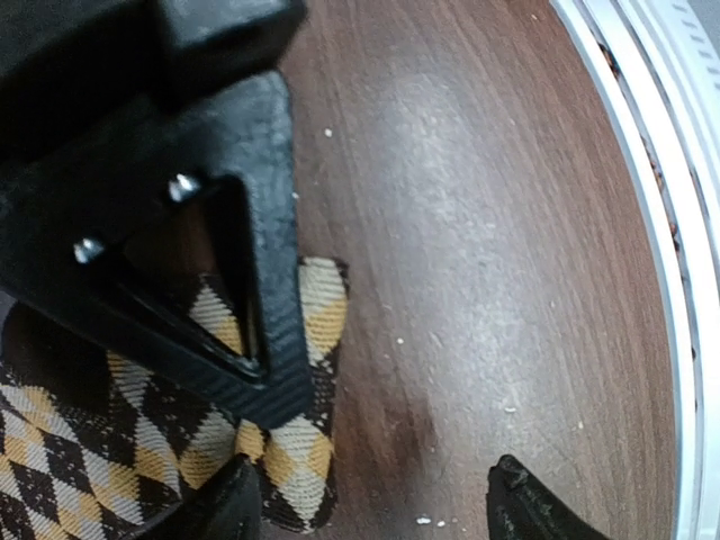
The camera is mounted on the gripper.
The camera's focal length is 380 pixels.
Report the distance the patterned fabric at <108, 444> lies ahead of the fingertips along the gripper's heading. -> 7 mm.
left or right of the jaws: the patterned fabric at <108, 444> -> Pretty sure it's left.
